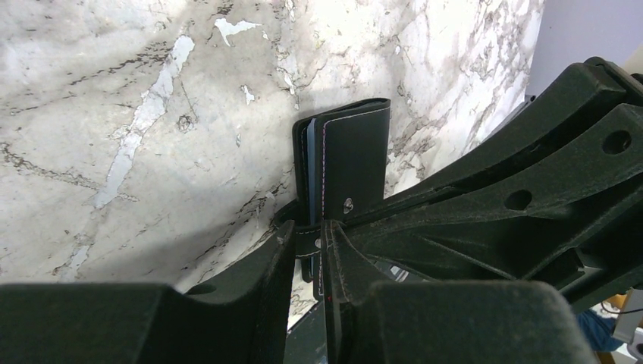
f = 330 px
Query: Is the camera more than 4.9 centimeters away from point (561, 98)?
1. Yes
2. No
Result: 1. Yes
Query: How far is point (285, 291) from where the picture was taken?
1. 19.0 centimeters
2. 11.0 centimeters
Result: 2. 11.0 centimeters
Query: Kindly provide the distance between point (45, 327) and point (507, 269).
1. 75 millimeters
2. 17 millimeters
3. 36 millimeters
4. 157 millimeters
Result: 4. 157 millimeters
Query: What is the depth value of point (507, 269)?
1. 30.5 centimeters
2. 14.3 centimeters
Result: 2. 14.3 centimeters
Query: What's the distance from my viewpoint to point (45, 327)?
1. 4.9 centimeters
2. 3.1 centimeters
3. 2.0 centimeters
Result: 2. 3.1 centimeters
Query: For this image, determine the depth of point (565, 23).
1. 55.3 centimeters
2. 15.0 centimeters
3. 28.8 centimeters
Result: 1. 55.3 centimeters
